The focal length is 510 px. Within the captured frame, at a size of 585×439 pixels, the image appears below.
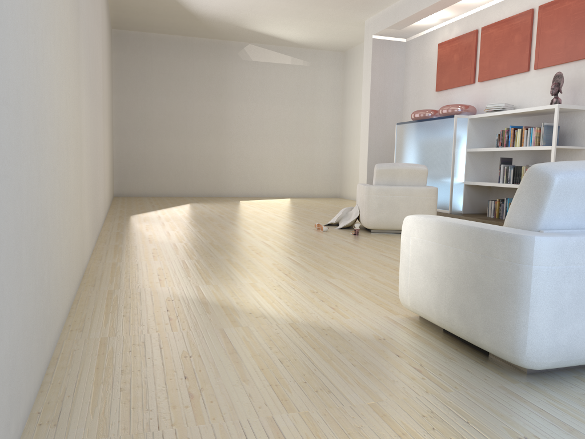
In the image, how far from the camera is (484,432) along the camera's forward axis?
5.12 ft

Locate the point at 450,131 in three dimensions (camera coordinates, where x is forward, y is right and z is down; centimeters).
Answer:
(722, 225, -126)

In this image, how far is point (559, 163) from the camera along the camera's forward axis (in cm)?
201

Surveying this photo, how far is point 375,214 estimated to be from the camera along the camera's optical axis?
239 inches

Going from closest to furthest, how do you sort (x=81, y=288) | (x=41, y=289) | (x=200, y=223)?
(x=41, y=289) < (x=81, y=288) < (x=200, y=223)

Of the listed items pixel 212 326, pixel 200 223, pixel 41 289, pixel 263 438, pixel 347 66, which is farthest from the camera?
pixel 347 66

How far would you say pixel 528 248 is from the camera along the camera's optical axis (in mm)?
1866

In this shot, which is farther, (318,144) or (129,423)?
(318,144)

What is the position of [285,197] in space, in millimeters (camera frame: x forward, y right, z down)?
(12401, -175, -538)

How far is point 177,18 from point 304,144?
4136mm

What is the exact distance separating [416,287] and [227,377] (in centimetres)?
110

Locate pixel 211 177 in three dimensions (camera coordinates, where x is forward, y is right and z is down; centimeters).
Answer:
(1181, -190, -98)

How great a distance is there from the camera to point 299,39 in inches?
444

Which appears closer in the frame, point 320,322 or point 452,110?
point 320,322

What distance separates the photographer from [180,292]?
3130 mm

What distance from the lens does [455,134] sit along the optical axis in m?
7.14

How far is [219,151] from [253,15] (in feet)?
10.9

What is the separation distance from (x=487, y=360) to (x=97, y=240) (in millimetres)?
4029

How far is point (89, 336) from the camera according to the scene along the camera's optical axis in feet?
7.59

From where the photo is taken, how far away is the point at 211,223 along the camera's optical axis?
6.70 metres

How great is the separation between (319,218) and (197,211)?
6.83ft

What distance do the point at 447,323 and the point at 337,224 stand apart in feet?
15.0
